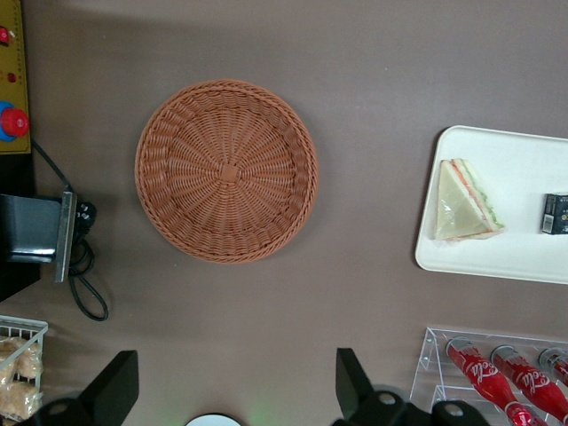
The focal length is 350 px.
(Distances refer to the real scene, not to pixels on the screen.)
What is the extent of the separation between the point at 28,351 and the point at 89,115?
17.22 inches

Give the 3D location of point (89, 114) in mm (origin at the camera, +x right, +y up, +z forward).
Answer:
(-332, 173, 576)

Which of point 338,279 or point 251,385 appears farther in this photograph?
point 251,385

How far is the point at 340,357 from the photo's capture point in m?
0.140

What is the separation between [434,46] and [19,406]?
965 millimetres

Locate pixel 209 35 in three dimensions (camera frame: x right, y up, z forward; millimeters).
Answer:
(-124, 295, 556)

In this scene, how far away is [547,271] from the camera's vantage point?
653 millimetres

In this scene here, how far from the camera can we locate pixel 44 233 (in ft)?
1.835

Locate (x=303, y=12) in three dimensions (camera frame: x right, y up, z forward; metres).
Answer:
(0.027, 0.330, 0.552)

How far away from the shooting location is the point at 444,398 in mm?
699

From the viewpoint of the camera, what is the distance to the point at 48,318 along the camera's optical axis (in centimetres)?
65.1

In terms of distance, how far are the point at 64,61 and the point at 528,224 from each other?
857mm

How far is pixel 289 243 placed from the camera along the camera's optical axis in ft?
2.072

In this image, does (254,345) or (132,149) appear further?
(254,345)

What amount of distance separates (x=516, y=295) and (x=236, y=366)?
567 millimetres

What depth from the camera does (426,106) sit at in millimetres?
586

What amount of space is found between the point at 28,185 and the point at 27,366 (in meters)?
0.328

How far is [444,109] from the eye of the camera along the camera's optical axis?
1.931 ft

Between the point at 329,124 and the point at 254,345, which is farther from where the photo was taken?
the point at 254,345

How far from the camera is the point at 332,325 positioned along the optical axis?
2.192 ft

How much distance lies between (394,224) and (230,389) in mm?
460
